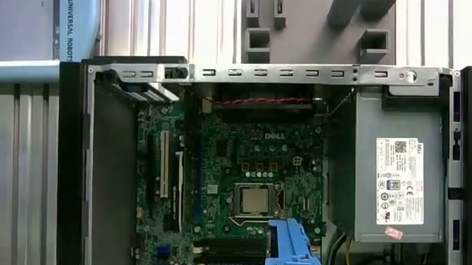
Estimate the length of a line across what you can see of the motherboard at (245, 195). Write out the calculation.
True size ≈ 24.2 cm
Edge pixels: (137, 194), (322, 197)
Apparent size = √((322 − 137)² + (197 − 194)²) = 185 px
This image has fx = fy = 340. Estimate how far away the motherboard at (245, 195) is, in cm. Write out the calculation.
Depth = focal length × true size ÷ apparent size = 340 × 24.2 ÷ 185 = 44.5 cm
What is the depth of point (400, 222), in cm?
30.1
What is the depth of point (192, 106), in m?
0.42
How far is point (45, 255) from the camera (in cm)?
46.0
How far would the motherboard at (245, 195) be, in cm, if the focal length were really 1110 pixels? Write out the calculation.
Depth = focal length × true size ÷ apparent size = 1110 × 24.2 ÷ 185 = 145.2 cm
